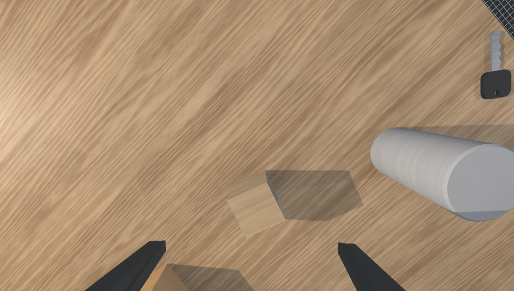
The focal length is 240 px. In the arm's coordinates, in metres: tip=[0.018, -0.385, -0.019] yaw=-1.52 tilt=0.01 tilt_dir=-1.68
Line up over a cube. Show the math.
Cube: pixel (256, 204)
Going straight down, the gripper lands at: (254, 190)
Gap right in the image: about 0.000 m
Gap up in the image: about -0.010 m
Image right, in the arm's axes = (cos(yaw), sin(yaw)) = (cos(-1.52), sin(-1.52)) = (0.051, -0.999)
Image up, in the arm's axes = (-sin(yaw), cos(yaw)) = (0.999, 0.051)
Move = gap right * image right + gap up * image up = 0.000 * (0.051, -0.999) + (-0.010) * (0.999, 0.051) = (-0.010, -0.001) m
Goal = tip + move = (0.018, -0.385) + (-0.010, -0.001) = (0.008, -0.386) m
Distance to move = sqrt((-0.010)^2 + (-0.001)^2) = 0.010 m
Lined up to begin with (within 0.02 m)? 0.010 < 0.02, so yes
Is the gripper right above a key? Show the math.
Key: pixel (495, 74)
Going straight down, the gripper lands at: (254, 190)
Gap right in the image: about 0.197 m
Gap up in the image: about 0.088 m
Image right, in the arm's axes = (cos(yaw), sin(yaw)) = (cos(-1.52), sin(-1.52)) = (0.051, -0.999)
Image up, in the arm's axes = (-sin(yaw), cos(yaw)) = (0.999, 0.051)
Move = gap right * image right + gap up * image up = 0.197 * (0.051, -0.999) + 0.088 * (0.999, 0.051) = (0.098, -0.192) m
Goal = tip + move = (0.018, -0.385) + (0.098, -0.192) = (0.116, -0.577) m
Distance to move = sqrt(0.098^2 + (-0.192)^2) = 0.216 m
Lined up (within 0.02 m)? 0.216 >= 0.02, so no
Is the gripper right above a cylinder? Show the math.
Cylinder: pixel (449, 171)
Going straight down, the gripper lands at: (254, 190)
Gap right in the image: about 0.102 m
Gap up in the image: about 0.031 m
Image right, in the arm's axes = (cos(yaw), sin(yaw)) = (cos(-1.52), sin(-1.52)) = (0.051, -0.999)
Image up, in the arm's axes = (-sin(yaw), cos(yaw)) = (0.999, 0.051)
Move = gap right * image right + gap up * image up = 0.102 * (0.051, -0.999) + 0.031 * (0.999, 0.051) = (0.036, -0.100) m
Goal = tip + move = (0.018, -0.385) + (0.036, -0.100) = (0.054, -0.485) m
Distance to move = sqrt(0.036^2 + (-0.100)^2) = 0.106 m
Lined up (within 0.02 m)? 0.106 >= 0.02, so no
